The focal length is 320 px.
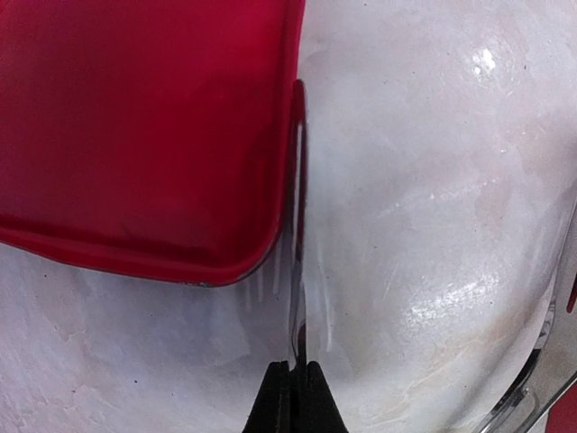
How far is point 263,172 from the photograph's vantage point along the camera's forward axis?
3.70 inches

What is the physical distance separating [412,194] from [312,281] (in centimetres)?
4.1

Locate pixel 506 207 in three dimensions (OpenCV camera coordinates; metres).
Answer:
(0.070, -0.003, 0.087)

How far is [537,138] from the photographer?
82 millimetres

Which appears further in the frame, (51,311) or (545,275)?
(51,311)

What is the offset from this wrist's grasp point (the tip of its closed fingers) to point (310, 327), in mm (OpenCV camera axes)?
(6, -14, 7)

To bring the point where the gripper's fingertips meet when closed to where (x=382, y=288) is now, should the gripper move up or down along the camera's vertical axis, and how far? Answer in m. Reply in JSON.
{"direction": "up", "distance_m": 0.028}

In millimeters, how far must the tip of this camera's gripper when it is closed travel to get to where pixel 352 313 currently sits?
28

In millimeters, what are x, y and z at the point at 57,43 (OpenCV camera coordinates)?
(-97, -72, 94)

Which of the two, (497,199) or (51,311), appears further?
(51,311)

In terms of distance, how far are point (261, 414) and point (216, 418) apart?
68mm

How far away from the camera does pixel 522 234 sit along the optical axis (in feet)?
0.29

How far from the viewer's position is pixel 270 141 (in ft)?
0.30

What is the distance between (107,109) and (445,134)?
0.11 meters

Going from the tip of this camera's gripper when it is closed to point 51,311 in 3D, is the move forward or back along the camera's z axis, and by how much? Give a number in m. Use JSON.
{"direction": "forward", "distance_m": 0.023}

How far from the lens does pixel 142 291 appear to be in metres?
0.11

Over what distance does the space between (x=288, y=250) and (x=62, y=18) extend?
0.13 metres

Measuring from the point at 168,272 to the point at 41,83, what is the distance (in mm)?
100

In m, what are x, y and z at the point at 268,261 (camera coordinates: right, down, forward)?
(-0.007, 0.014, 0.099)

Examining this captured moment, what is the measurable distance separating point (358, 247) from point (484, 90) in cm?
6.5

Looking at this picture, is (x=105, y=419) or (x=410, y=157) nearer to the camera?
(x=410, y=157)

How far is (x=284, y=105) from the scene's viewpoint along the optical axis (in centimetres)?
9.0

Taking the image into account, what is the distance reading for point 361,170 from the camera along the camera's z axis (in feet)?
0.30

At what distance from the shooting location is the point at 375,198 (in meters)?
0.09

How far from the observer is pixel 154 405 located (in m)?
0.12
